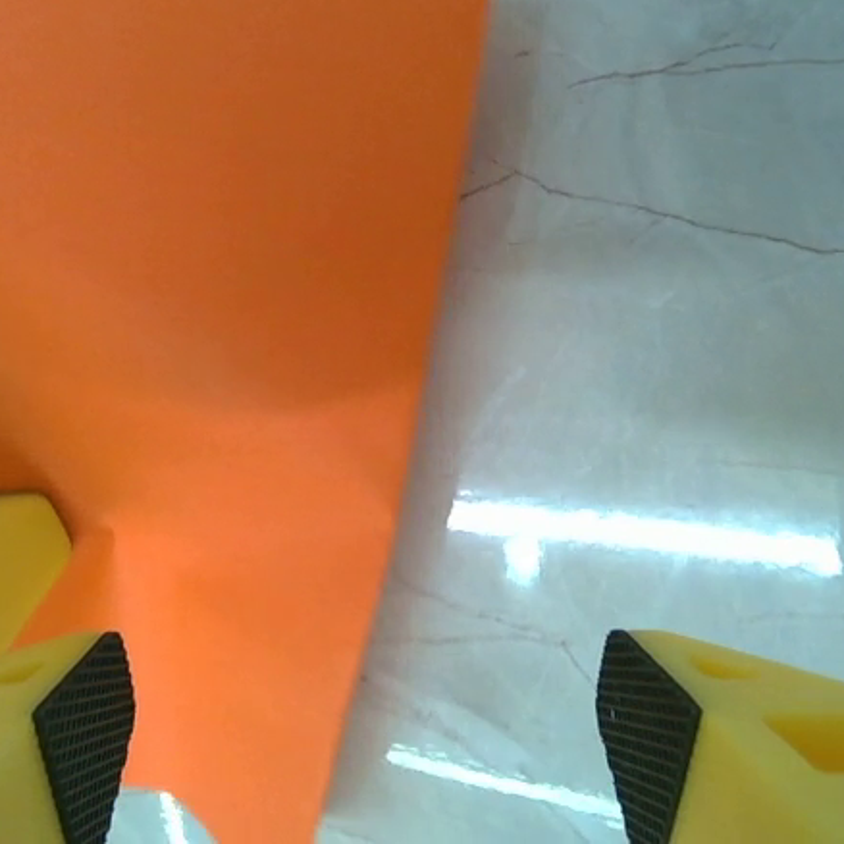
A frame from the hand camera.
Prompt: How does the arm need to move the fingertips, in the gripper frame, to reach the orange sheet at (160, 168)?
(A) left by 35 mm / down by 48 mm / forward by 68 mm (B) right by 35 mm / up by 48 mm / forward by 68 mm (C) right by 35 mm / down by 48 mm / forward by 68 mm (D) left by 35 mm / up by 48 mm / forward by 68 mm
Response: D

